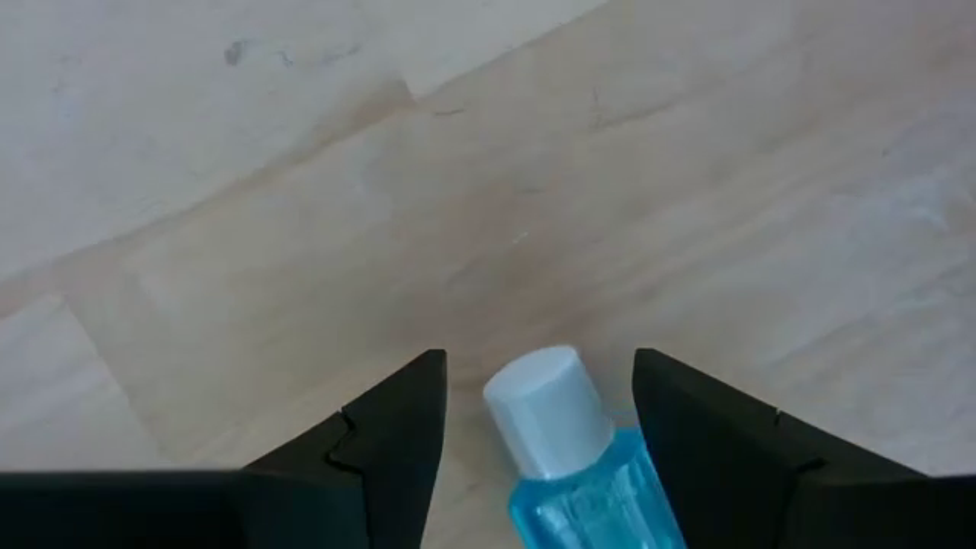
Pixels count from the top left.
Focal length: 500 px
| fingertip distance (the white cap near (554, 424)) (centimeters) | 1.3 |
